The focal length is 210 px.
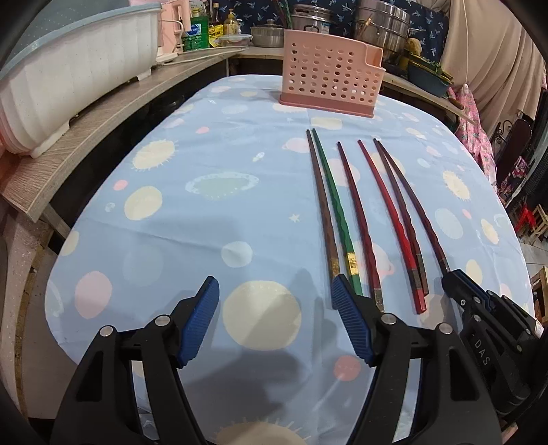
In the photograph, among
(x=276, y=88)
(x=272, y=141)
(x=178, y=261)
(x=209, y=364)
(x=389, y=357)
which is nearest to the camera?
(x=389, y=357)

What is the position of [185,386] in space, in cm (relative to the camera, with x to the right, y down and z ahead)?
(-5.9, 10.9, 9.8)

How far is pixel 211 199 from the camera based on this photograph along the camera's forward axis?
195 millimetres

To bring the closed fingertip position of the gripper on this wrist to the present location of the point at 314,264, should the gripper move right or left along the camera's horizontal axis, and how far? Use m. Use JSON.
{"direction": "right", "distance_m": 0.032}

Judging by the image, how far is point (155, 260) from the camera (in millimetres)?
154

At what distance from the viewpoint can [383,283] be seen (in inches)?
5.93

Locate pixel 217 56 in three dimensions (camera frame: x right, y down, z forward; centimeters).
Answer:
(-15.5, -45.1, 42.7)

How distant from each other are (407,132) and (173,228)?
0.414 metres

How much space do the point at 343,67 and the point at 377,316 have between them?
0.367 meters

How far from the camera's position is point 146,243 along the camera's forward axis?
0.533ft

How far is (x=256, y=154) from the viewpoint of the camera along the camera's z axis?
0.791 ft

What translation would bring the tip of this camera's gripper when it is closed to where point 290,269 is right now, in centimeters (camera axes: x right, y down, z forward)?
(1.2, 0.1, 2.7)

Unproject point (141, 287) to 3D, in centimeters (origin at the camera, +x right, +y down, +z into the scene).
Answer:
(-10.6, 5.2, 13.8)

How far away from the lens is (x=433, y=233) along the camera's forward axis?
0.180 metres

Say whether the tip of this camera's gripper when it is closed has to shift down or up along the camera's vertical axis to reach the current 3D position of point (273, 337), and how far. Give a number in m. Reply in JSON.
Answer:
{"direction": "down", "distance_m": 0.043}

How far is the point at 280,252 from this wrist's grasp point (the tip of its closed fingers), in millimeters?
38

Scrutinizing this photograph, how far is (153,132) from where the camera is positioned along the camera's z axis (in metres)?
0.280

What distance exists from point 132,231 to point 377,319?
20.5cm

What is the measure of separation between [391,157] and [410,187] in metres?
0.059

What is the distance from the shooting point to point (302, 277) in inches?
6.05

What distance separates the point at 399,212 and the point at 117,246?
0.939ft

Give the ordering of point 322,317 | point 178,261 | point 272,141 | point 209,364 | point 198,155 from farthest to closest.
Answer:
point 272,141 > point 198,155 > point 178,261 > point 322,317 > point 209,364

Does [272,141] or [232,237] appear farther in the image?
[272,141]

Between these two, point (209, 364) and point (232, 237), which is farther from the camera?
point (232, 237)

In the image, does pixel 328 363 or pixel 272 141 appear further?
pixel 272 141

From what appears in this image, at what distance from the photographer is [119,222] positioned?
6.83 inches

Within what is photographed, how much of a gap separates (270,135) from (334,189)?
122 mm
